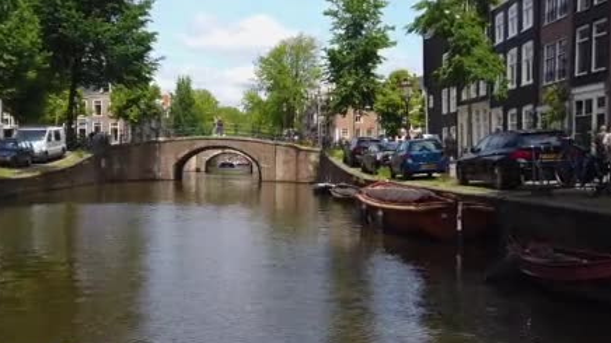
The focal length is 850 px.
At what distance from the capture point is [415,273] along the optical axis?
47.9ft

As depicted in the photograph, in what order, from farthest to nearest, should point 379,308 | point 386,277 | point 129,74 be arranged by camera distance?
1. point 129,74
2. point 386,277
3. point 379,308

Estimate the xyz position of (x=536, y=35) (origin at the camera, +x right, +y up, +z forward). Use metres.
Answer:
(10.49, 6.19, 39.06)

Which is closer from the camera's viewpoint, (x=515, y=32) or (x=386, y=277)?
(x=386, y=277)

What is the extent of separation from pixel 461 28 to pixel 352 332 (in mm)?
20668

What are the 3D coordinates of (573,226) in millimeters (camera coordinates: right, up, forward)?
(4398, -896, 14073)

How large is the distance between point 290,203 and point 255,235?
42.9ft

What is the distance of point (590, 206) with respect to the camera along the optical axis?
558 inches

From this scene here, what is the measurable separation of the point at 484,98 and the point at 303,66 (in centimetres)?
2860

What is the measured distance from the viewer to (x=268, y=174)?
58236 mm

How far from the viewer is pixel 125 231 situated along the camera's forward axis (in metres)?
21.0

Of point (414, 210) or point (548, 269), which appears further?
point (414, 210)

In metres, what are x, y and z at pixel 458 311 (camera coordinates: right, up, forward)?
(1.99, -1.82, 11.08)

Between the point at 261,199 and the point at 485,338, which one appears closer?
the point at 485,338

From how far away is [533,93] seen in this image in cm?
3943

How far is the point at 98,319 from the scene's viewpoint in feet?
33.3

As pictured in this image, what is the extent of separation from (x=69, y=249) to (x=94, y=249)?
1.61 feet

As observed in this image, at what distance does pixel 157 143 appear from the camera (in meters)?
56.9

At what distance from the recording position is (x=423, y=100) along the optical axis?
6694 cm

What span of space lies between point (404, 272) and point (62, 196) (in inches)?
885

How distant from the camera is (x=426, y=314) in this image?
10845 millimetres

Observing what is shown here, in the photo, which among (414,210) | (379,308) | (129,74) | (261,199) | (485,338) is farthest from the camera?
(129,74)

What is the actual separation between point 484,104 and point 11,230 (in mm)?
32559
